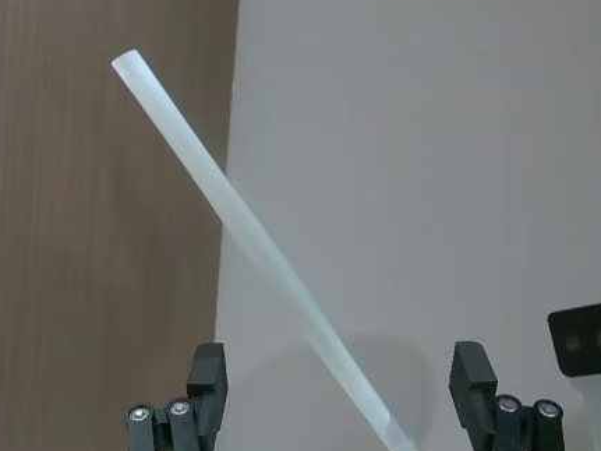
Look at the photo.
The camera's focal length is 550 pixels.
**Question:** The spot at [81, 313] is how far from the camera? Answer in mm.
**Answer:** Looks like 555 millimetres.

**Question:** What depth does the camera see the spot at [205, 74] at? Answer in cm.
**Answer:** It's roughly 79.1 centimetres from the lens.

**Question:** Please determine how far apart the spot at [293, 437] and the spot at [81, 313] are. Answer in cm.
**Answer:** I get 42.5 centimetres.

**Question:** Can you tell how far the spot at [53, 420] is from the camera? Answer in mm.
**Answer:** It's roughly 521 millimetres from the lens.

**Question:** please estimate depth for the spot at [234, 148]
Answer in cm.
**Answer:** Its depth is about 87.4 centimetres.

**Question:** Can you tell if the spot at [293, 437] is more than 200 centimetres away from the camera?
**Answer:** Nope

